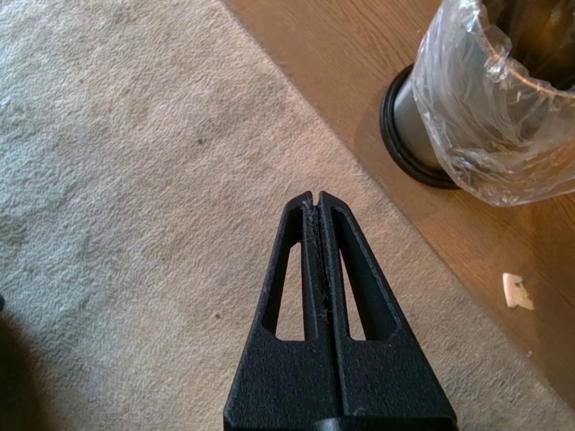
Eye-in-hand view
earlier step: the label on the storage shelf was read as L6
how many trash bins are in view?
there's one trash bin.
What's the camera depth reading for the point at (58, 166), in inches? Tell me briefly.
Somewhere near 27.8 in.
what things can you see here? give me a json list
["carpet", "wooden floor", "trash bin", "clear plastic bag", "small white scrap", "black gripper"]
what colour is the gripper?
black
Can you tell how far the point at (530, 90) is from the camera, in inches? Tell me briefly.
The point at (530, 90) sits about 16.7 in away.
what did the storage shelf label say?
L6
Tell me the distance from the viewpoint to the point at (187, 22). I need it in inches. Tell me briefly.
Depth: 30.7 in.
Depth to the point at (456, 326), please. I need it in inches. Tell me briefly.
Roughly 27.0 in from the viewpoint.
